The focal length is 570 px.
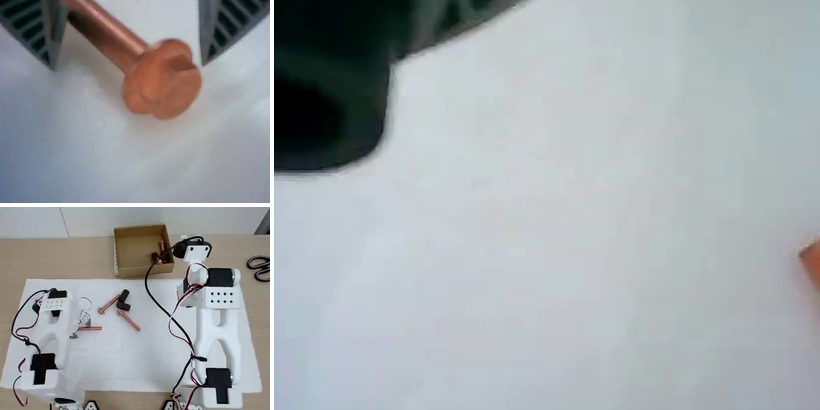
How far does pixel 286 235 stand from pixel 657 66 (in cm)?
18.0

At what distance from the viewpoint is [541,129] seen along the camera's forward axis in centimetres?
24.7

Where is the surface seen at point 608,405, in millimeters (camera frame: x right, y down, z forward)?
(29, 94, 267)

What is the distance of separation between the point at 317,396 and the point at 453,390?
0.065 meters

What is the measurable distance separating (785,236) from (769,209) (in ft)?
0.046

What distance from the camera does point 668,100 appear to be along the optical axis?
0.245 m

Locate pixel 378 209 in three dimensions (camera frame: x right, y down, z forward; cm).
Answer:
(-7.5, 0.2, 25.3)

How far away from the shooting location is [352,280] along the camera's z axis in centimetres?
25.9

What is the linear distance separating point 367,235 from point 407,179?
0.103 ft

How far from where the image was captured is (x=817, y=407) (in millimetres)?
267

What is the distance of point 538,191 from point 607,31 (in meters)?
0.073

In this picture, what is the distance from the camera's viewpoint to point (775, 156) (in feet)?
0.816

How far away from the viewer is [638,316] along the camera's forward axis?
0.261m

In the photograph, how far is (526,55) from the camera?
241mm

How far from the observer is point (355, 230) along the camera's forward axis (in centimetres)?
25.5

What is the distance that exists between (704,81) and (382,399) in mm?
205

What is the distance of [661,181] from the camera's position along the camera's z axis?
0.251m

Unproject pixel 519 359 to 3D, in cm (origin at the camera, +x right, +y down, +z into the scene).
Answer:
(-1.3, 7.2, 26.4)
